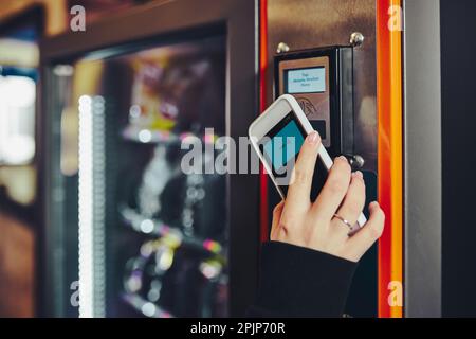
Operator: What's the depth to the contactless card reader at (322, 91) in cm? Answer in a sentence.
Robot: The contactless card reader at (322, 91) sits 83.0 centimetres from the camera.
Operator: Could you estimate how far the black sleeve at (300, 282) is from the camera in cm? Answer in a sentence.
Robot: Seen from the camera, the black sleeve at (300, 282) lies at a depth of 75.2 centimetres.
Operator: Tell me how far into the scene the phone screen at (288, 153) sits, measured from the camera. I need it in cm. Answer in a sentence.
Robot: Looking through the camera, the phone screen at (288, 153) is about 82.1 centimetres away.
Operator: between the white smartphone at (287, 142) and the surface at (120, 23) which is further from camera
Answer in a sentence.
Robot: Of the white smartphone at (287, 142) and the surface at (120, 23), the one farther from the camera is the surface at (120, 23).
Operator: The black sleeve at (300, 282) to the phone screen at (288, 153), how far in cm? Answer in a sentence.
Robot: Between the black sleeve at (300, 282) and the phone screen at (288, 153), the distance is 12.8 centimetres.
